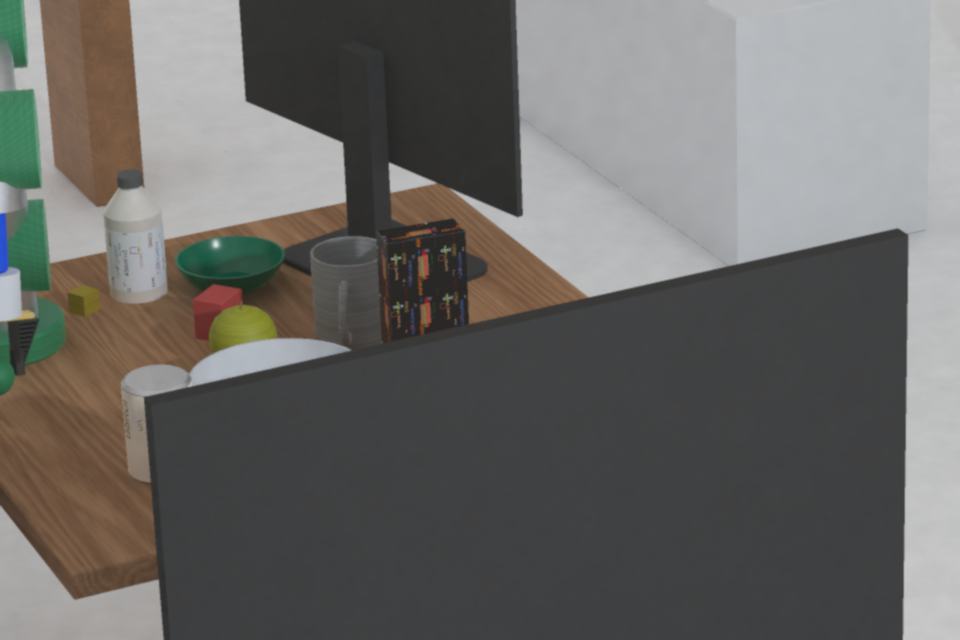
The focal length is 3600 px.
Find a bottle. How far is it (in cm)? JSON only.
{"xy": [134, 242], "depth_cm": 421.4}
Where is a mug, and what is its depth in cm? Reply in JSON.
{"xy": [346, 292], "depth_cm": 402.4}
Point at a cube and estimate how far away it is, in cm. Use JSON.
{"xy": [83, 300], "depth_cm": 420.6}
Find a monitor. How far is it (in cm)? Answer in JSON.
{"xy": [394, 97], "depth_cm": 419.6}
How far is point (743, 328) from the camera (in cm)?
346.7
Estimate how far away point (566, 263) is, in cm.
588.1
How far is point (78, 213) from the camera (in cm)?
615.5
